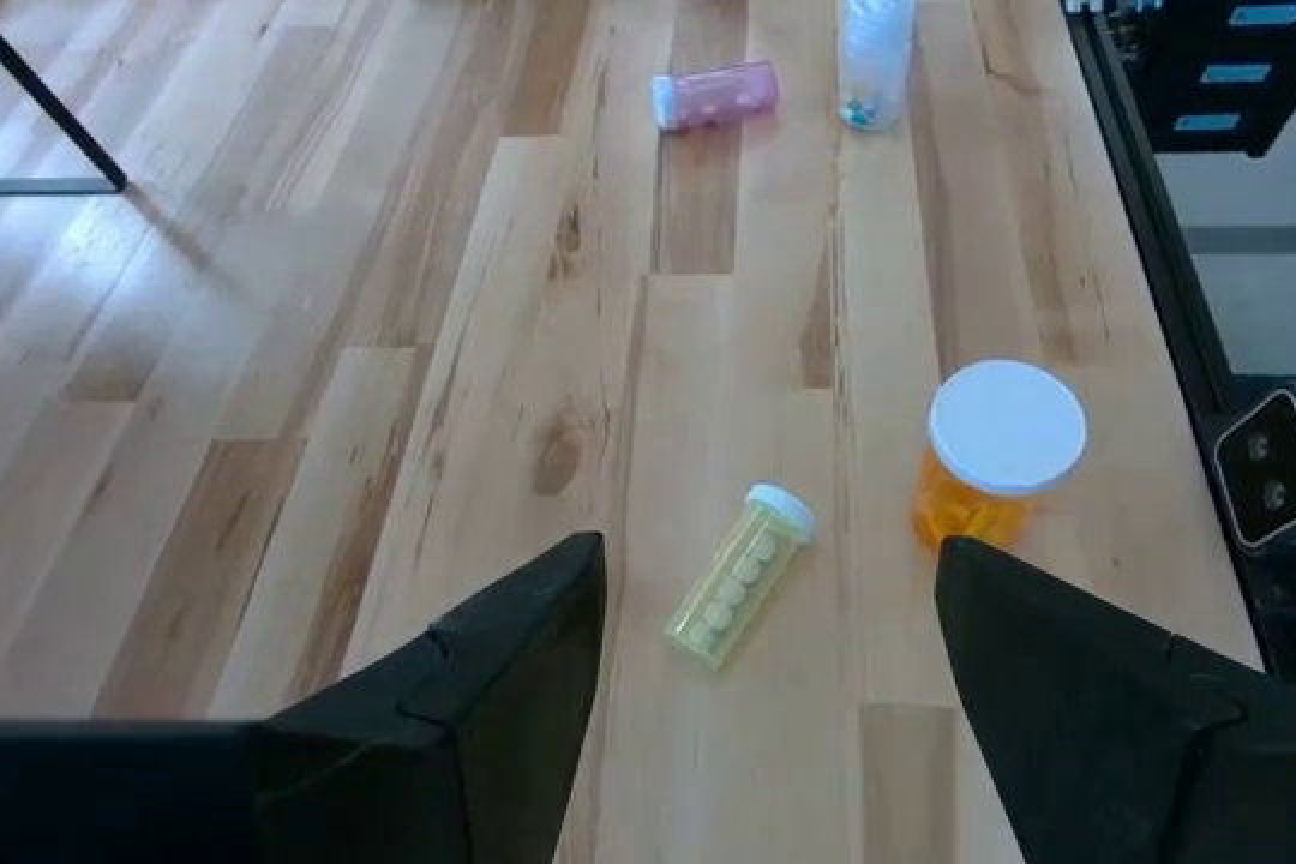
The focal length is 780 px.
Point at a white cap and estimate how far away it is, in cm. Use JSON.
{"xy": [1006, 416], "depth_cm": 23.4}
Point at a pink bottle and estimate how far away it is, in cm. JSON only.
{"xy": [714, 97], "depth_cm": 40.3}
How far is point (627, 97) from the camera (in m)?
0.430
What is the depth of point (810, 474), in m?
0.302
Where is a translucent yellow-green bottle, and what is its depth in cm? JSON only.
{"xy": [776, 524], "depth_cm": 29.2}
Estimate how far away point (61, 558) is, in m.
0.305
